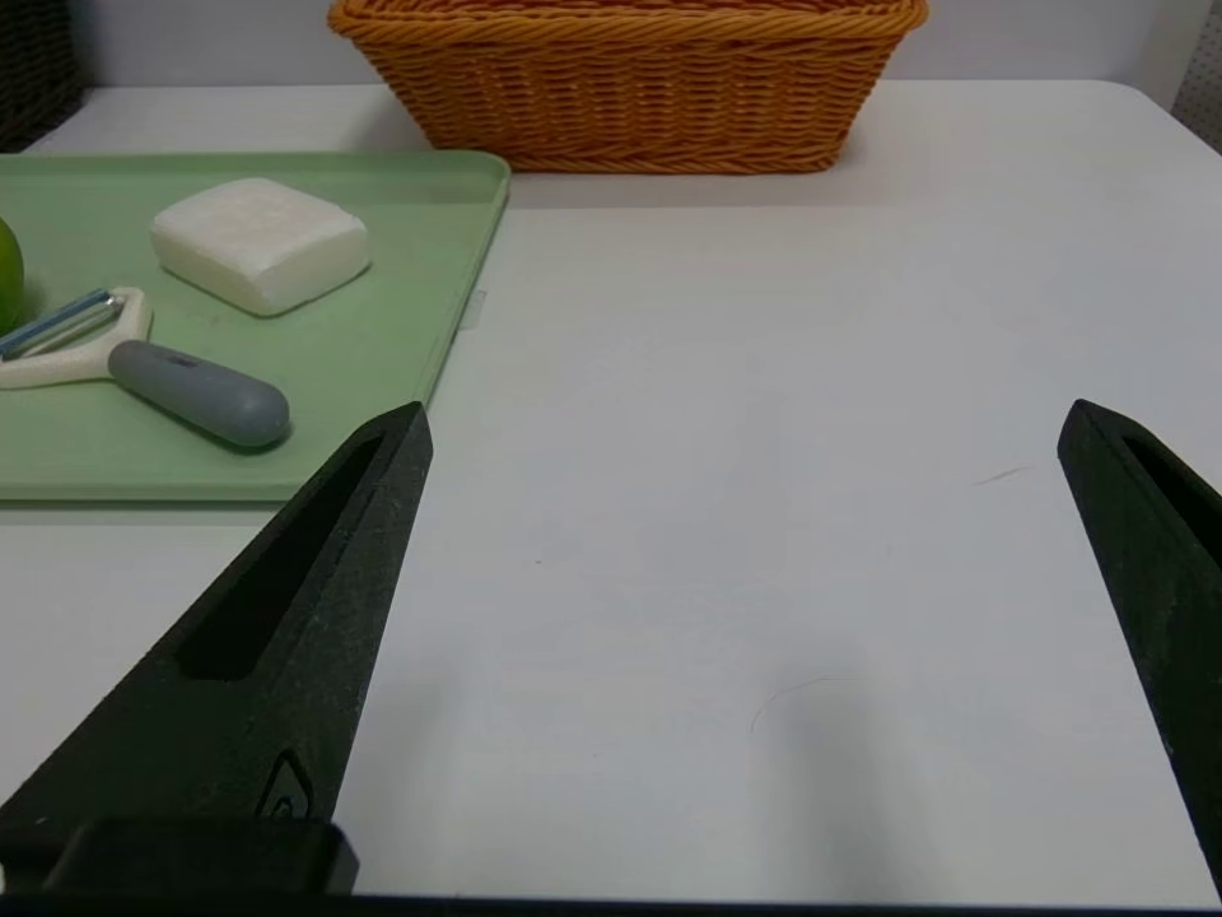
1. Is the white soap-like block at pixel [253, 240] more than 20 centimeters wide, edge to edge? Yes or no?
No
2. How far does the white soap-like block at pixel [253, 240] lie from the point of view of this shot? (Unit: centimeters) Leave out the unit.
33.5
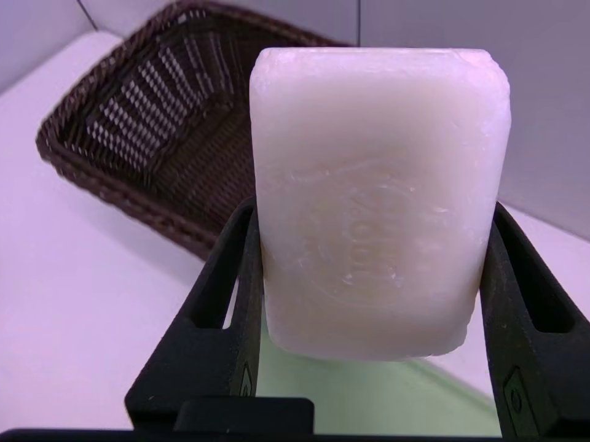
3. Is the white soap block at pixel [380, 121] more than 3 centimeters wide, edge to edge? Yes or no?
Yes
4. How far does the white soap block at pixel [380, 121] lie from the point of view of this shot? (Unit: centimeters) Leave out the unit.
9.0
